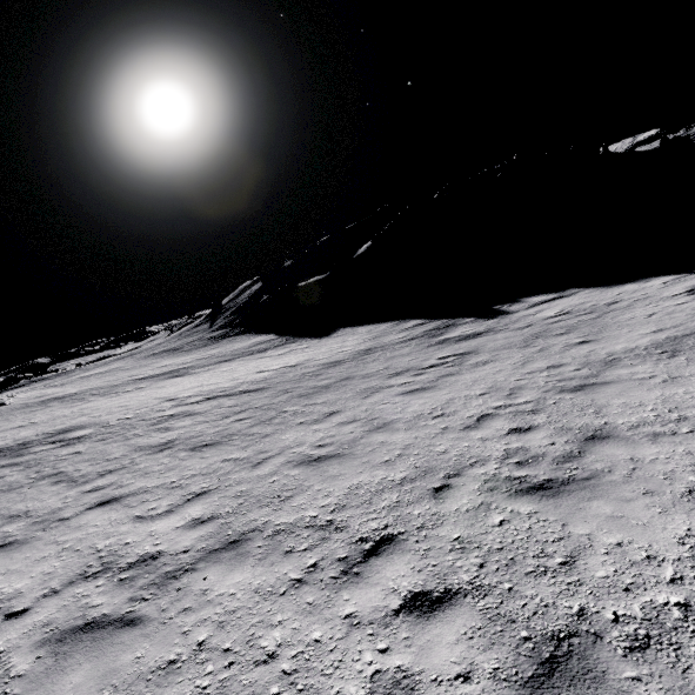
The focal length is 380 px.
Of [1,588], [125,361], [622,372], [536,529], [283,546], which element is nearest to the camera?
[536,529]

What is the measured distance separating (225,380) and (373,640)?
18210 millimetres

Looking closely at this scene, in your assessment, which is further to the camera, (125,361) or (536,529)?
(125,361)

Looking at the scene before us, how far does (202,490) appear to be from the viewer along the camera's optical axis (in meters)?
7.37

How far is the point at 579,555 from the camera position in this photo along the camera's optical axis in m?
3.86

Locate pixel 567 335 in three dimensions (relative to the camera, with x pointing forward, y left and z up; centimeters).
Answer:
(1280, -747, 39)

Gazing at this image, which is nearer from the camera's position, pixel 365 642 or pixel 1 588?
pixel 365 642

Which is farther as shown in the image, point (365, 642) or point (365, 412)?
point (365, 412)

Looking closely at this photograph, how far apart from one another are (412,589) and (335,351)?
1818 cm

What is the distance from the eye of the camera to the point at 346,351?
21.0 meters

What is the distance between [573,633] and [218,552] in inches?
169

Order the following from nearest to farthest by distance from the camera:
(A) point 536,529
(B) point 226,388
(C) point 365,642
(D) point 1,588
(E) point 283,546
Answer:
(C) point 365,642 < (A) point 536,529 < (E) point 283,546 < (D) point 1,588 < (B) point 226,388

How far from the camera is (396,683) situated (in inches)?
119

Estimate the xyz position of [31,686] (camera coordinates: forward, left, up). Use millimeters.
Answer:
(3775, 3134, -3357)

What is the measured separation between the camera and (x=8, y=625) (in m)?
4.74

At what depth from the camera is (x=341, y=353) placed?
20.5 meters

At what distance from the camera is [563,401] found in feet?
25.6

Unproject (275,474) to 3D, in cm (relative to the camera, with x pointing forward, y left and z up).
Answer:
(738, 140, -249)

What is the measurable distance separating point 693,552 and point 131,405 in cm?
2090

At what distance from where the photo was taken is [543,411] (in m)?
7.57

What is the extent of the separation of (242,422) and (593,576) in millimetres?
9692

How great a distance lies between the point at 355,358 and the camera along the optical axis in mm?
18199

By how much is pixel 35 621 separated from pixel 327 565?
3.70 meters
